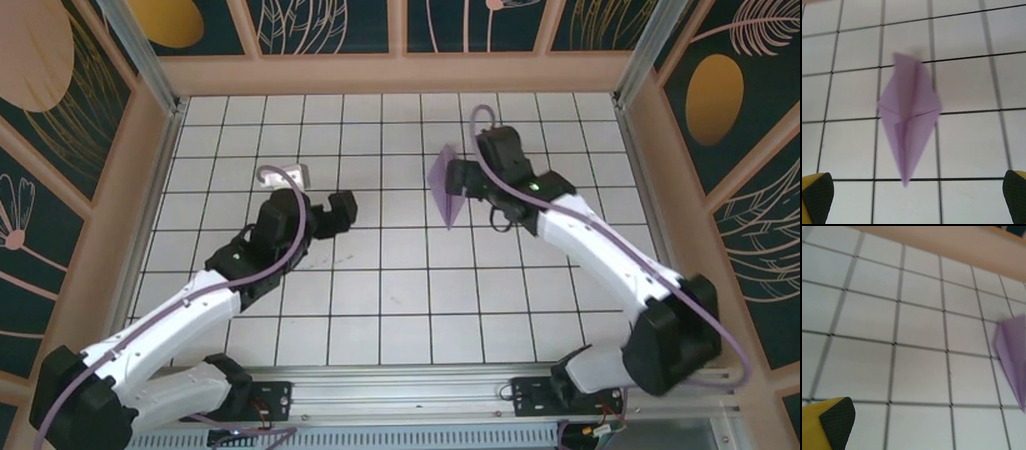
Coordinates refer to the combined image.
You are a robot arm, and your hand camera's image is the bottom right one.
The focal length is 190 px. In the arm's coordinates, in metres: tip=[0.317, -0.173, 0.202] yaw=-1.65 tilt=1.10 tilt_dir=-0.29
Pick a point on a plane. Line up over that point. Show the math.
Plane: pixel (1014, 356)
Going straight down, the gripper lands at: (884, 441)
Error right in the picture ≈ 0.242 m
Error up in the picture ≈ 0.168 m
Picture right, in the arm's axes = (cos(yaw), sin(yaw)) = (cos(-1.65), sin(-1.65)) = (-0.079, -0.997)
Picture up, in the arm's axes = (-sin(yaw), cos(yaw)) = (0.997, -0.079)
Move = error right * picture right + error up * picture up = 0.242 * (-0.079, -0.997) + 0.168 * (0.997, -0.079) = (0.148, -0.255) m
Goal = tip + move = (0.317, -0.173) + (0.148, -0.255) = (0.465, -0.428) m
Length of the move = sqrt(0.148^2 + (-0.255)^2) = 0.295 m
Lined up to begin with (within 0.02 m)? 0.295 >= 0.02, so no
